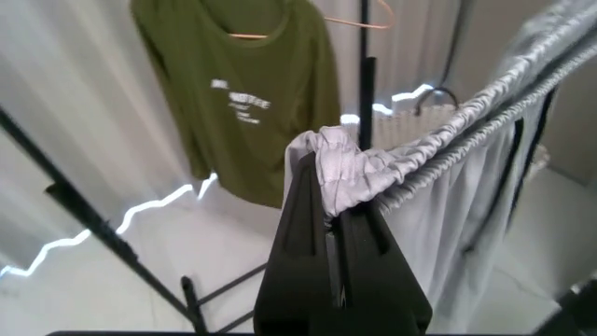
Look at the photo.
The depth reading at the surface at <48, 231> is 132.8 cm.
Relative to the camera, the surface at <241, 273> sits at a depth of 119.4 cm.
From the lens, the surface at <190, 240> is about 133.3 cm away.
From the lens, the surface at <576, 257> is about 107.2 cm away.
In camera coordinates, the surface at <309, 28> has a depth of 46.9 cm.
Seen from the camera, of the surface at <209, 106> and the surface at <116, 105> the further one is the surface at <116, 105>.
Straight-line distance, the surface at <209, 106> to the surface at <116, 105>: 70.3 cm.
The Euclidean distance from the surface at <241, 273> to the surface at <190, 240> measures 30.1 cm.
